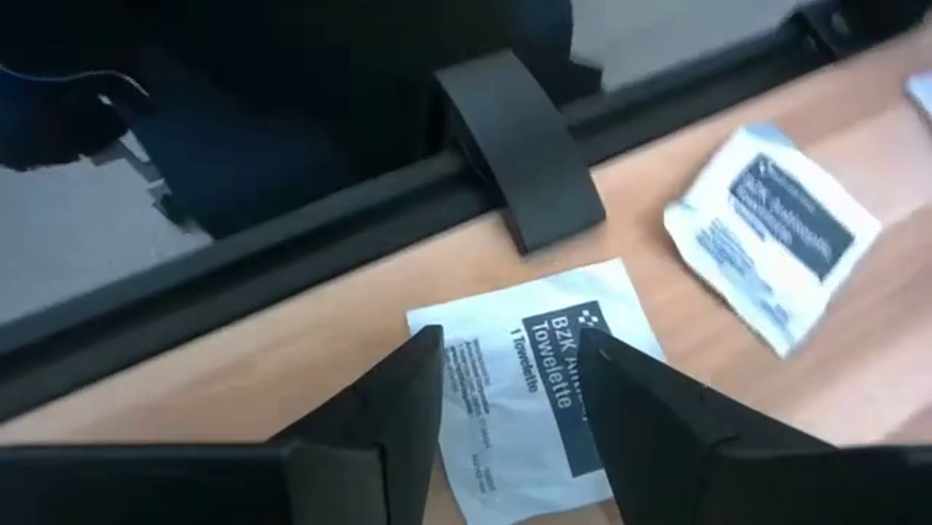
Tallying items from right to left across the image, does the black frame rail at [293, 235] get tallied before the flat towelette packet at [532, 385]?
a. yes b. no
b
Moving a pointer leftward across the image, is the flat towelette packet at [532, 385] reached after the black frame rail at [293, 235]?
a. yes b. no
b
